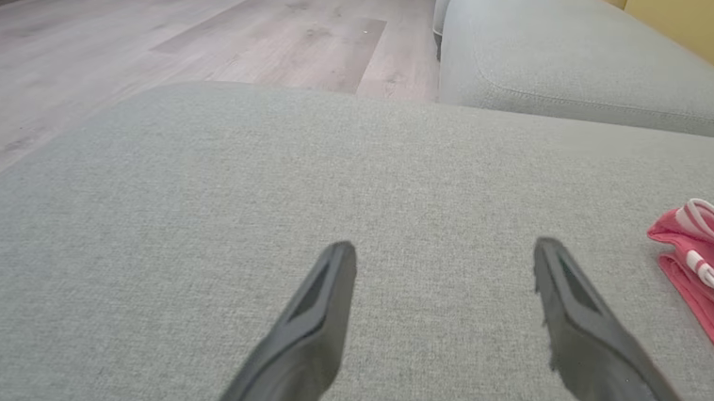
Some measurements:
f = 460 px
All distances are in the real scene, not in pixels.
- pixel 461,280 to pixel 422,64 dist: 170 centimetres.
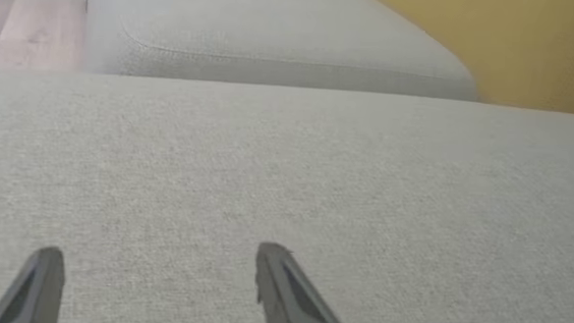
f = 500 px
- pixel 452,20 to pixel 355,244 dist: 79 centimetres.
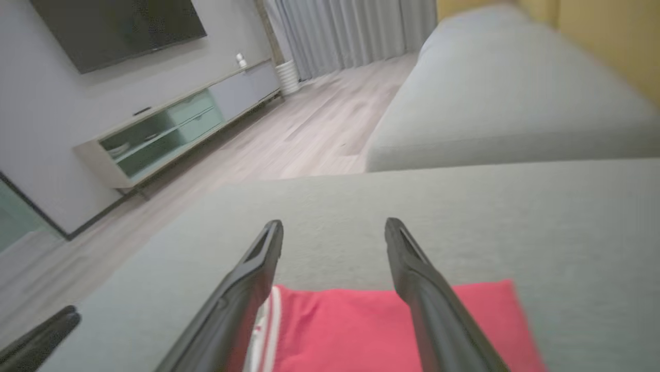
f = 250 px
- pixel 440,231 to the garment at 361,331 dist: 15 centimetres.
